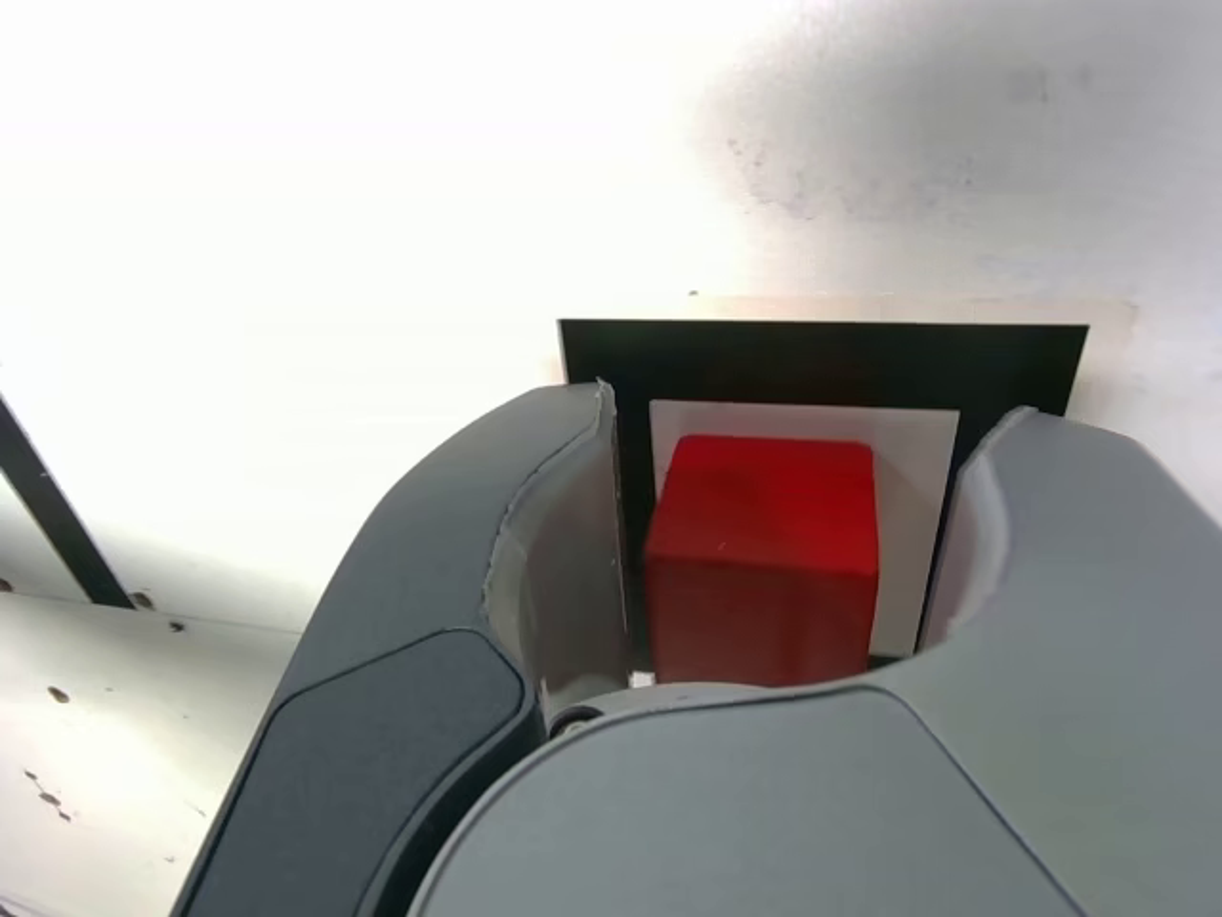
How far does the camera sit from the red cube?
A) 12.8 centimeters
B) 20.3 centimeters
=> A)
